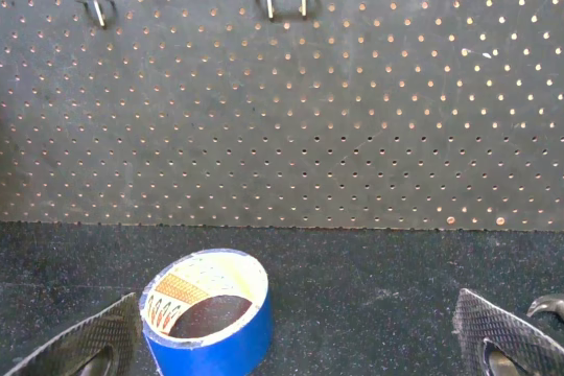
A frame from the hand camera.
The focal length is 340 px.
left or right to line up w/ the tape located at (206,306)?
Left for the tape located at (206,306).
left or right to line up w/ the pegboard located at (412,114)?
Right for the pegboard located at (412,114).
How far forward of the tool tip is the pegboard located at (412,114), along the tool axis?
I'd say 24.7cm.
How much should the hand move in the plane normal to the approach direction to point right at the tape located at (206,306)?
Move the gripper 8.2cm to the left and 15.3cm down.
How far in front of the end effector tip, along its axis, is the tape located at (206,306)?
The tape located at (206,306): 13.7cm.
